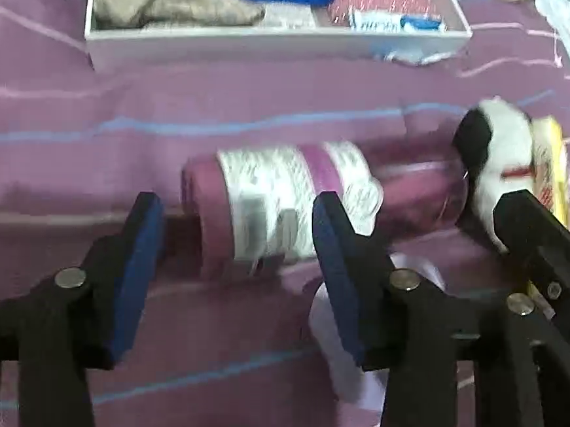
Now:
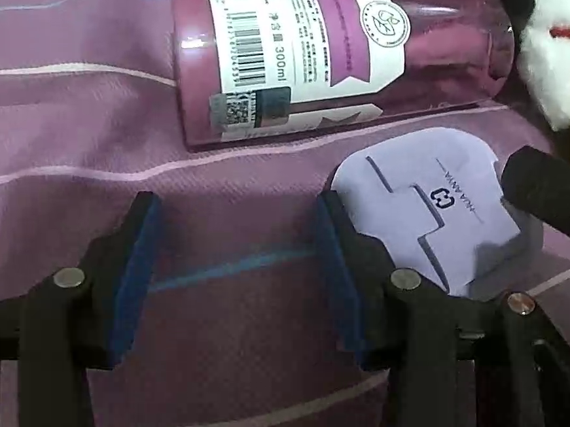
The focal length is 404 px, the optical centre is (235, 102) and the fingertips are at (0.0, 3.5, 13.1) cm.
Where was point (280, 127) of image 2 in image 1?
[275, 269]
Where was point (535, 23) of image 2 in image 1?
[488, 171]
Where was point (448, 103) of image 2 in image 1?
[415, 232]
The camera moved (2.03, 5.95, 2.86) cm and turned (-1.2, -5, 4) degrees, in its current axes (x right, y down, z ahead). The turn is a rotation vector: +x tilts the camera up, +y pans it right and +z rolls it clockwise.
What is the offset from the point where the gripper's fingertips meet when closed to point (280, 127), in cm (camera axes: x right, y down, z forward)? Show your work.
Same point in image 1: (275, 269)
Lens distortion: too large to triangulate
Depth ~ 12.9 cm
Right of the camera = (x - centre x) * depth / focal length = (280 - 235) * 12.9 / 404 = 1.4 cm
Down from the camera = (y - centre y) * depth / focal length = (127 - 102) * 12.9 / 404 = 0.8 cm
From the fingertips = (right, down, depth) - fingertips = (1.4, 0.8, 12.9) - (0.0, 3.5, 13.1) = (1.4, -2.7, -0.2) cm
If I closed now, would that point be between the fingertips? no
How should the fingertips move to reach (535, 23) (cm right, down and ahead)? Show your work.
Same point in image 1: (488, 171)
Lens distortion: too large to triangulate
Depth ~ 13.1 cm
Right of the camera ~ 12.5 cm
Down from the camera ~ -3.3 cm
From the fingertips = (right, down, depth) - fingertips = (12.5, -3.3, 13.1) - (0.0, 3.5, 13.1) = (12.5, -6.8, 0.0) cm
If I closed now, would that point be between the fingertips? no
